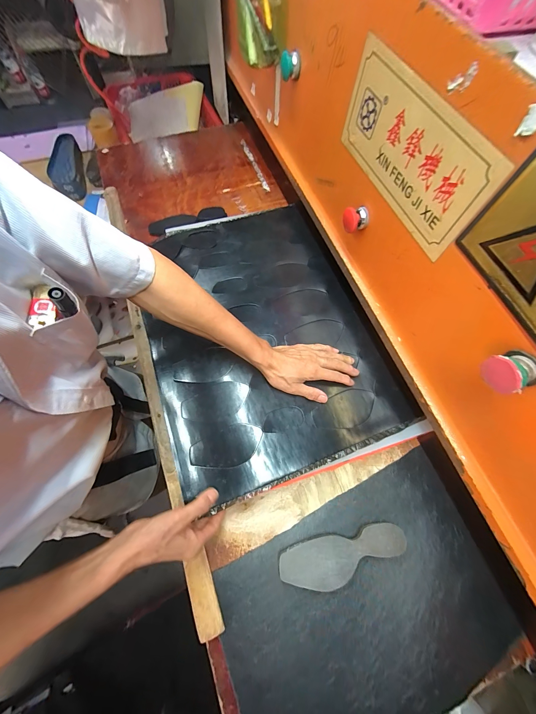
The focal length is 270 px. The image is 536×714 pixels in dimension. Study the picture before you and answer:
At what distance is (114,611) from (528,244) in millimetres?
1568

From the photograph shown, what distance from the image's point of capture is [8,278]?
0.842 feet

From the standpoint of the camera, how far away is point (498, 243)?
27.0cm

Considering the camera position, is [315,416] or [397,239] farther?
[315,416]

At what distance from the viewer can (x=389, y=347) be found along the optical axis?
474 millimetres

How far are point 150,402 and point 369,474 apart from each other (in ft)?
1.396

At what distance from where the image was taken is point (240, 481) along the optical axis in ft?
1.434

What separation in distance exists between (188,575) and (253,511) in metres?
0.128

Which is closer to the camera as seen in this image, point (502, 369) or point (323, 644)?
point (502, 369)

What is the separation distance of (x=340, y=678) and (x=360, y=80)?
845 millimetres

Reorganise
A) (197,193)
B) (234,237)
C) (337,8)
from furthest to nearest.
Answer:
(197,193) > (234,237) > (337,8)

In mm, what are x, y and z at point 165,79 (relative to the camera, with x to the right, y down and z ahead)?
(-420, -1136, 1113)

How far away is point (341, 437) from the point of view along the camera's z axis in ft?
1.558

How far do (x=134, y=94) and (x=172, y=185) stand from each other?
671 millimetres

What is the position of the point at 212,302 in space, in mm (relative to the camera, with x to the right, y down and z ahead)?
(-85, -84, 416)

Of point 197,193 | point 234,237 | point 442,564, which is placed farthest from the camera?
point 197,193

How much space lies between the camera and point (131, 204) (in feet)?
2.519

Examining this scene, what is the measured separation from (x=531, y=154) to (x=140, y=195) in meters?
0.837

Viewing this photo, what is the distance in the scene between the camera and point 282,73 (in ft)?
1.757

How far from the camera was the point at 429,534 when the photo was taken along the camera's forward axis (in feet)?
1.518

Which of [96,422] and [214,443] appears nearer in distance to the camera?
[96,422]

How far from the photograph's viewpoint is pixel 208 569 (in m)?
0.425

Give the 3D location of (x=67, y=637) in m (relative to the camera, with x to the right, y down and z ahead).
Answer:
(-0.743, 1.039, 1.005)
